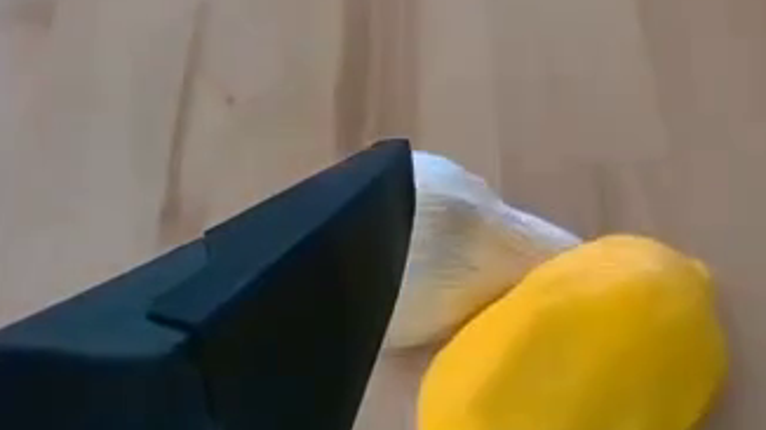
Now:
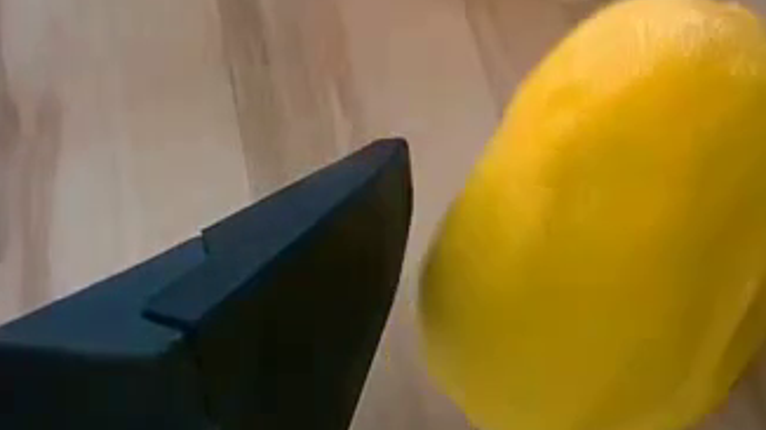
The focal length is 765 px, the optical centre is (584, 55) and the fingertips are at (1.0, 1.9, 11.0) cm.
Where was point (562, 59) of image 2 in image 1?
[547, 267]
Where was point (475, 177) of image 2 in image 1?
[476, 332]
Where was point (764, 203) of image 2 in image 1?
[653, 392]
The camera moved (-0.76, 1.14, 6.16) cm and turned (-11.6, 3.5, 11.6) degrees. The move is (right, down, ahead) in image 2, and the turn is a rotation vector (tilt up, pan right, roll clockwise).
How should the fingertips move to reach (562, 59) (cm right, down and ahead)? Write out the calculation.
Same point in image 1: (547, 267)
Lens distortion: small
Corrected for the turn = (547, 267) rotated by (11.6, -3.5, -11.6) degrees = (529, 116)
Parallax in y = 116 − 59 = 57 px
Pixels from centre = 116 − 55 = 61 px
Depth = (focal length × move down − pixels from centre × move ahead) ÷ parallax = (765 × 1.14 − 61 × 6.16) ÷ 57 = (872.1 − 375.76) ÷ 57 = 496.34 ÷ 57 = 8.7 cm
Right of the camera = (x − centre x) × depth ÷ focal length = (562 − 584) × 8.7 ÷ 765 = -0.3 cm
Down from the camera = (y − centre y) × depth ÷ focal length = (59 − 55) × 8.7 ÷ 765 = 0.0 cm
Offset = (right, down, depth) − fingertips = (-0.3, 0.0, 8.7) − (1.0, 1.9, 11.0) = (-1.3, -1.9, -2.3) cm
Is that point where the fingertips would close? no
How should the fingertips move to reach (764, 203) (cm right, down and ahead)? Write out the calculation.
Same point in image 1: (653, 392)
Lens distortion: small
Corrected for the turn = (653, 392) rotated by (11.6, -3.5, -11.6) degrees = (650, 205)
Parallax in x = 650 − 764 = -114 px
Pixels from centre = 650 − 584 = 66 px
Depth = (focal length × move right − pixels from centre × move ahead) ÷ parallax = (765 × (-0.76) − 66 × 6.16) ÷ (-114) = (-581.4 − 406.56) ÷ (-114) = -987.96 ÷ (-114) = 8.7 cm
Right of the camera = (x − centre x) × depth ÷ focal length = (764 − 584) × 8.7 ÷ 765 = 2.0 cm
Down from the camera = (y − centre y) × depth ÷ focal length = (203 − 55) × 8.7 ÷ 765 = 1.7 cm
Offset = (right, down, depth) − fingertips = (2.0, 1.7, 8.7) − (1.0, 1.9, 11.0) = (1.0, -0.2, -2.3) cm
Is that point where the fingertips would close? yes
